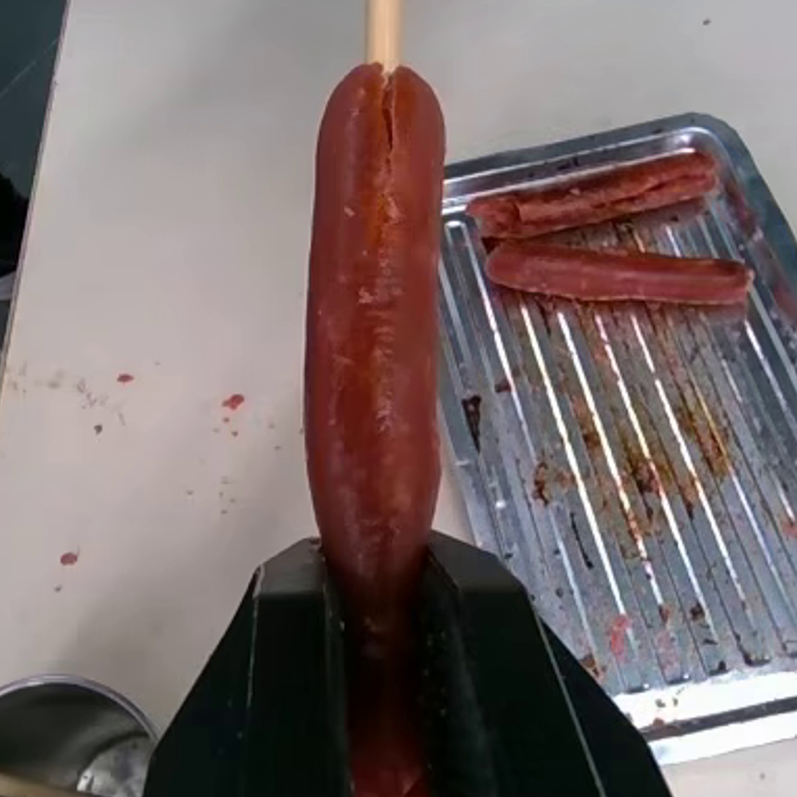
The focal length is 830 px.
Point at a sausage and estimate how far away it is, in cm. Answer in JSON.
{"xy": [681, 178], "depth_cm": 30.1}
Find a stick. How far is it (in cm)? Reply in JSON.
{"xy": [389, 55], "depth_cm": 9.9}
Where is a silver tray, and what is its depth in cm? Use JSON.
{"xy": [689, 480], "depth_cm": 27.3}
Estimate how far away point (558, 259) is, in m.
0.290
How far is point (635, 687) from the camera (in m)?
0.252
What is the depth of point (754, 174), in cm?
30.1
